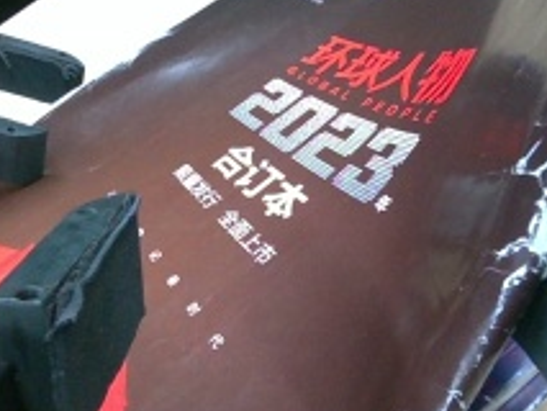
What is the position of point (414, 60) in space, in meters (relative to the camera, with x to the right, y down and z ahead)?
(0.045, -0.046, 0.177)

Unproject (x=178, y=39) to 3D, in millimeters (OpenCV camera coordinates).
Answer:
(-41, -72, 240)

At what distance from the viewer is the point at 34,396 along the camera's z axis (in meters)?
0.066

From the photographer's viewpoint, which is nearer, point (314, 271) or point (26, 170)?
point (314, 271)

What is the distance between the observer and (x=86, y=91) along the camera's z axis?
23.9 centimetres

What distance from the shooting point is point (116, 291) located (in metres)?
0.082

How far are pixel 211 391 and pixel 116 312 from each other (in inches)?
2.60

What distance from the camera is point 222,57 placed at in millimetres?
223

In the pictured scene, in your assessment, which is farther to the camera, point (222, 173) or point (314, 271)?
point (222, 173)

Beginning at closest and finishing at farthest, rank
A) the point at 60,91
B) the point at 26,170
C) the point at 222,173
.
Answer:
the point at 222,173 < the point at 26,170 < the point at 60,91

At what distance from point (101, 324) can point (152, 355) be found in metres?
0.078

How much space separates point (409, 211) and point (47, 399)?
0.096 m

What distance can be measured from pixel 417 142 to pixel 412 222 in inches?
1.27

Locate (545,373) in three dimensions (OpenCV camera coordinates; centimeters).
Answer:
(4.0, 2.5, 8.3)

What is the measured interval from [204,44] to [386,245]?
0.135 m

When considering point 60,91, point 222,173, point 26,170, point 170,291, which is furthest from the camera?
point 60,91

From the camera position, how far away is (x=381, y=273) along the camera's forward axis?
134 millimetres

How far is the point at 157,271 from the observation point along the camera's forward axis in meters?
0.166

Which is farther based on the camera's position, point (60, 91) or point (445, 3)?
point (60, 91)

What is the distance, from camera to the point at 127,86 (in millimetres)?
231

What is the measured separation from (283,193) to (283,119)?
0.032 m

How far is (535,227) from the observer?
0.250 feet

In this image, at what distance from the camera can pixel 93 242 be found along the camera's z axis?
0.078m
